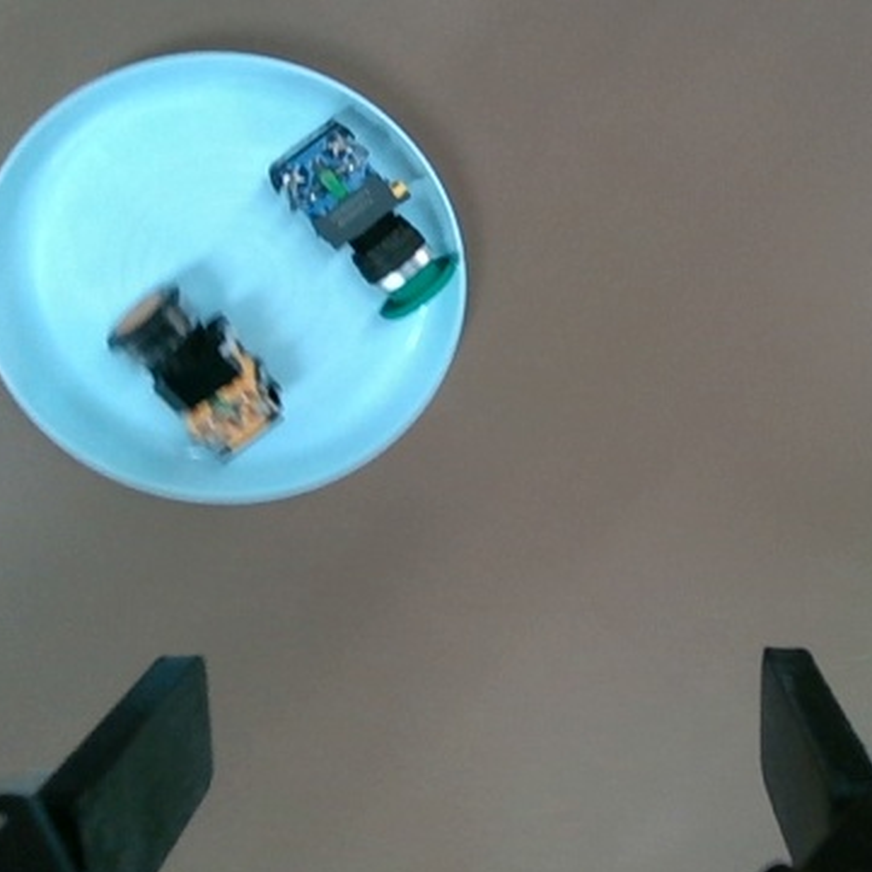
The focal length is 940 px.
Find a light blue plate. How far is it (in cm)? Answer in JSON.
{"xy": [136, 187], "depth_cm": 36.4}
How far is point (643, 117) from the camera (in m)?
0.414
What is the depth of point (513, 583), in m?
0.473
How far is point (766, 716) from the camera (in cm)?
14.2
